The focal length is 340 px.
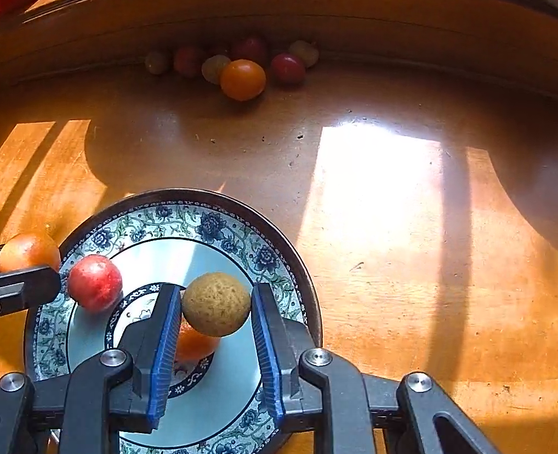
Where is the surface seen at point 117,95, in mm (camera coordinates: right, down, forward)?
(-154, -128, 282)

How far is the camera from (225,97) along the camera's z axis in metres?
0.260

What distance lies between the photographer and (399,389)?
0.247ft

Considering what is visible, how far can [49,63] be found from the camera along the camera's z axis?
309 mm

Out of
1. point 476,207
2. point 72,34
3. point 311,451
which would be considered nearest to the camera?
point 311,451

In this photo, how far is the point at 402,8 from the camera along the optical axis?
21.2cm

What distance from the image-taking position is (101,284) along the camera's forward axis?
16.5 cm

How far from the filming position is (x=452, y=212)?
0.197 meters

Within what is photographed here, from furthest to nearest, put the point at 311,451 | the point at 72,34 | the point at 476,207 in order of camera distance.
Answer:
1. the point at 72,34
2. the point at 476,207
3. the point at 311,451

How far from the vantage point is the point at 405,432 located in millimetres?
65

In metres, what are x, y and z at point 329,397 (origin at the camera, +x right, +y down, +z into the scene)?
(0.013, 0.039, 0.071)

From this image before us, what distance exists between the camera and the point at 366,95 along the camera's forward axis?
0.246m

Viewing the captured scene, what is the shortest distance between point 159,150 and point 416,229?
0.625 feet

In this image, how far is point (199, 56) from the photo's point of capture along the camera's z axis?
25.6 cm

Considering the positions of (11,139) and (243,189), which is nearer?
(243,189)

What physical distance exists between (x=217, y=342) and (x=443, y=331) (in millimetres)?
122

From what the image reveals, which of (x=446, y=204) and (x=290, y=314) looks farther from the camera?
(x=446, y=204)

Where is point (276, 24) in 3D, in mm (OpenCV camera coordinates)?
(4, -169, 249)

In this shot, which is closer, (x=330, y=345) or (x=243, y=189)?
(x=330, y=345)

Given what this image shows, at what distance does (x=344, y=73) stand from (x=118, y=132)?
199 millimetres

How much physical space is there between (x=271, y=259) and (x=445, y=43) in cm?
22.8

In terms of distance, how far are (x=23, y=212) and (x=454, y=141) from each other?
353 millimetres

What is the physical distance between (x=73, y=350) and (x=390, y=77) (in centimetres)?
30.9
